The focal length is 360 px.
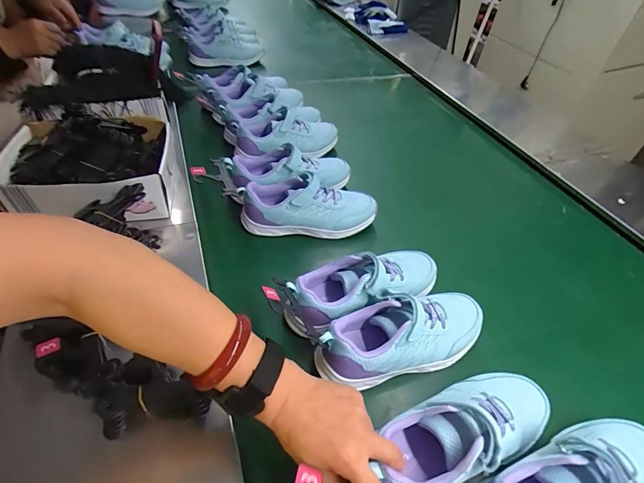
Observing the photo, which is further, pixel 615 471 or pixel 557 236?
pixel 557 236

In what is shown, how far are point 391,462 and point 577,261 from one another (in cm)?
55.1

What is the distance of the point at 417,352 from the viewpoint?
442 mm

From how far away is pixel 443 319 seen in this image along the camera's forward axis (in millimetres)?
465

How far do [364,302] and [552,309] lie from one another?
35.7 cm

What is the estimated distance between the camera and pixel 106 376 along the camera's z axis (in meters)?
0.38

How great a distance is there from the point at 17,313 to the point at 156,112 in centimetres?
63.3

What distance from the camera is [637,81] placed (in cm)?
164.2

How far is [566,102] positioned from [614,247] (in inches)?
50.54

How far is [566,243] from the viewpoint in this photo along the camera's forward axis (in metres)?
0.68

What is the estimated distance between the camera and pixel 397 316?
48.8 cm

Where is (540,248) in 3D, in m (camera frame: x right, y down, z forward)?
(0.416, 0.013, 0.677)

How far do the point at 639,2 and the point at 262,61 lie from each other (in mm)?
1457

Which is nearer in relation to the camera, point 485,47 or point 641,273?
point 641,273

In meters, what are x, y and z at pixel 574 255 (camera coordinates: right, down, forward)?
(0.470, 0.027, 0.663)

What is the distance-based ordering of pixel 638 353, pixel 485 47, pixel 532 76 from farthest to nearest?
pixel 485 47 > pixel 532 76 > pixel 638 353

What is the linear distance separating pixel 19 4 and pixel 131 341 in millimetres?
1321

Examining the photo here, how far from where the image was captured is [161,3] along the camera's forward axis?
140.2 cm

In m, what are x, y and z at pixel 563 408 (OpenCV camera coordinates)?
(0.319, 0.221, 0.470)

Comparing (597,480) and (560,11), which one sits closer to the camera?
(597,480)

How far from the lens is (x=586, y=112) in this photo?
1638mm

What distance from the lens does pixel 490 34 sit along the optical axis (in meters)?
1.90

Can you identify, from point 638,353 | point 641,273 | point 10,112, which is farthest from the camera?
point 10,112
